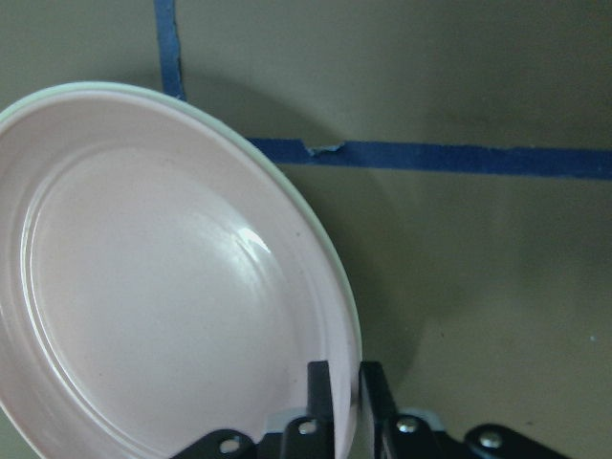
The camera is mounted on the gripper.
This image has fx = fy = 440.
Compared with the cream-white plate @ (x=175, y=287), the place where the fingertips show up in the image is lower.
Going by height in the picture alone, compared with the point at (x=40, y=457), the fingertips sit higher.
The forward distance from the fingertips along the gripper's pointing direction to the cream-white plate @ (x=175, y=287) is 4.3 cm.
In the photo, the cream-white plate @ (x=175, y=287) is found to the left of the gripper.
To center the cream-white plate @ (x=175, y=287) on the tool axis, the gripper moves 7.3 cm to the left and 2.7 cm up.
